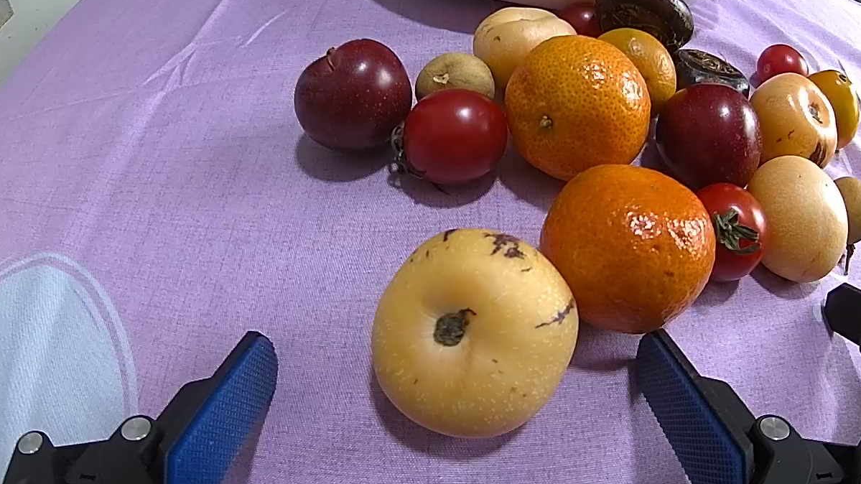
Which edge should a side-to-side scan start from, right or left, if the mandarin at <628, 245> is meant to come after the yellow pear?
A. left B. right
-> A.
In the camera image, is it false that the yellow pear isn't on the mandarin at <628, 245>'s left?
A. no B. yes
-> B.
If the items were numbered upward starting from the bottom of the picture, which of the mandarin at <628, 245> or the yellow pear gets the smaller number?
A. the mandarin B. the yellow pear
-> B.
